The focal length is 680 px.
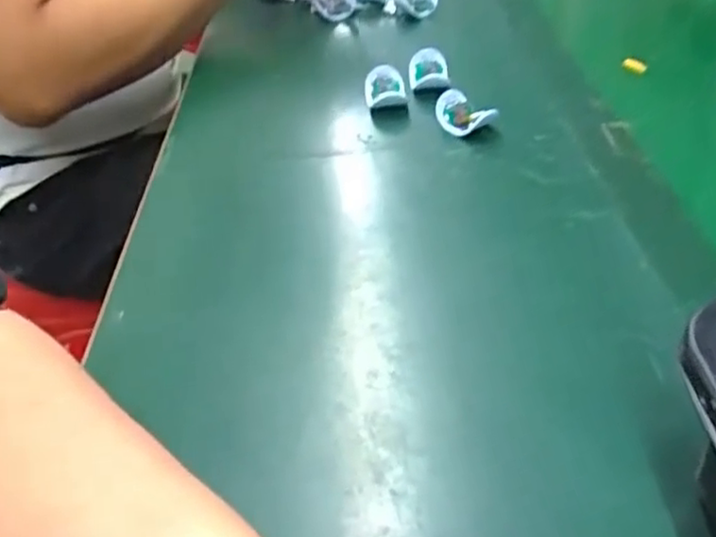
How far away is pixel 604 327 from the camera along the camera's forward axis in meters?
0.341

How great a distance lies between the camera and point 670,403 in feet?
0.977

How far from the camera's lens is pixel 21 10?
49.3 centimetres

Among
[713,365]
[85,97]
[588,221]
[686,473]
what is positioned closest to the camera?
[713,365]

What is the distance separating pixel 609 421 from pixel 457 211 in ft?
0.547

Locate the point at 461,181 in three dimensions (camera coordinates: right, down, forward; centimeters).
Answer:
(6.8, -5.7, 44.2)

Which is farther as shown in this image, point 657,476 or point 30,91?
point 30,91

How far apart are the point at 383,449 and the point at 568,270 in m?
0.154

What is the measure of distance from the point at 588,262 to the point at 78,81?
1.381 ft

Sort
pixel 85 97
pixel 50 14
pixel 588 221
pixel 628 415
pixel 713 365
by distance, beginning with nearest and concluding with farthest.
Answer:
pixel 713 365
pixel 628 415
pixel 588 221
pixel 50 14
pixel 85 97

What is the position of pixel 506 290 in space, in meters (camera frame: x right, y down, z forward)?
(0.080, 0.012, 0.363)

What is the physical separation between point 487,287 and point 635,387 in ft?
0.297

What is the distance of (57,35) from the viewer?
20.24 inches

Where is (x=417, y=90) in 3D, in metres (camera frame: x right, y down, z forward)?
(0.047, -0.142, 0.536)

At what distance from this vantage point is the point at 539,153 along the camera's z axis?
0.455 meters

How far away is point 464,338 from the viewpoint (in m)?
0.343

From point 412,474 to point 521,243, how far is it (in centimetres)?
16.5

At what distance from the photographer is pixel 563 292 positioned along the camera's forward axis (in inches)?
14.20

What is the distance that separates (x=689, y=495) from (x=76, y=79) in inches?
20.25

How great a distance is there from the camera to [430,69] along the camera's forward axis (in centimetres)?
55.1

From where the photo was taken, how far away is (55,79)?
21.07 inches

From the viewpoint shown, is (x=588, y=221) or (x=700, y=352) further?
(x=588, y=221)
